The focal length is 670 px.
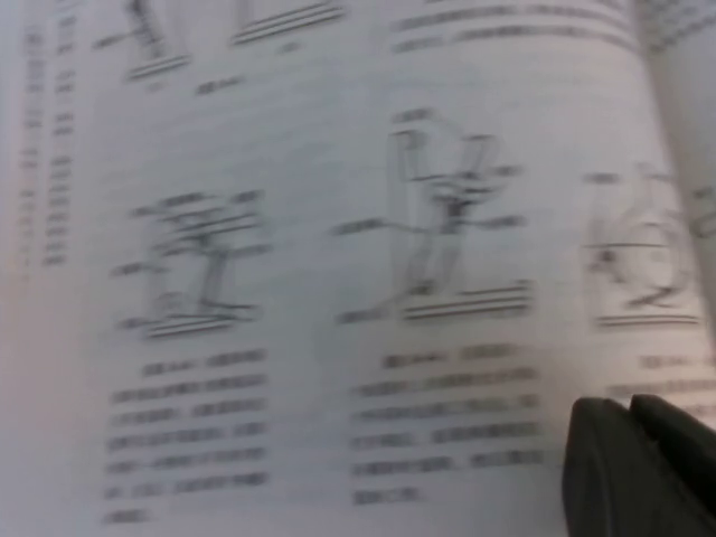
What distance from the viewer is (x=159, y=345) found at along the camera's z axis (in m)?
0.16

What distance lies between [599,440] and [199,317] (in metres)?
0.10

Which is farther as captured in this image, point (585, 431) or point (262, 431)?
point (262, 431)

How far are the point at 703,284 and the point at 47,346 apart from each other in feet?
0.53

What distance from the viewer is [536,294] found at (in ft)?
0.49

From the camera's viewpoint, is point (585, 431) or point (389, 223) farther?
point (389, 223)

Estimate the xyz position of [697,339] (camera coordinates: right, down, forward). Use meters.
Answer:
(0.078, 0.014, 0.154)

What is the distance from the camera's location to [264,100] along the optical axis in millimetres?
179

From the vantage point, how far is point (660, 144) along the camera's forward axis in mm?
175

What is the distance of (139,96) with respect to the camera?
19.0 cm

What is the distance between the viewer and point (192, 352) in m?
0.16

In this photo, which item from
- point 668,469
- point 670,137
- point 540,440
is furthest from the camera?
point 670,137

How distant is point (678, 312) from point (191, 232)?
11.7cm

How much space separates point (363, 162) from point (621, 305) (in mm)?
69

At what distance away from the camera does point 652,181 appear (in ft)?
0.54

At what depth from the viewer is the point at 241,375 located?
0.16 metres

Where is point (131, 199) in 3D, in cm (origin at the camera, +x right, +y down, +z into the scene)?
(-5.9, -2.1, 17.9)

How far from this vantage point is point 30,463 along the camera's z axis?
16.3 cm

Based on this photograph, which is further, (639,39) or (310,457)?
(639,39)

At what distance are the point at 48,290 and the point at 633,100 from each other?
0.520 feet

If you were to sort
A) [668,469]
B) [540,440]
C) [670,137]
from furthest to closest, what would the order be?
[670,137] > [540,440] > [668,469]

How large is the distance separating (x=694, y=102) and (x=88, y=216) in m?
0.16

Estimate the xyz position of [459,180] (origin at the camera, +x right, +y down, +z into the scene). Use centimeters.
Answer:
(2.5, -2.3, 16.0)
